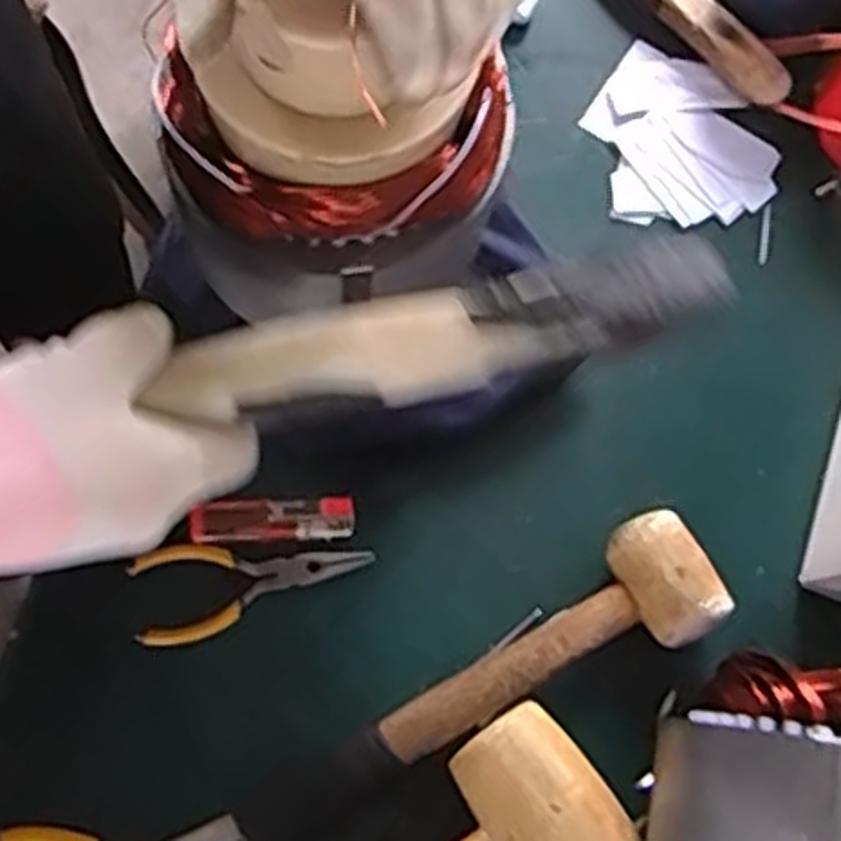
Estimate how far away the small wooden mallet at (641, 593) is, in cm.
53.7
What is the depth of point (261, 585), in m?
0.561
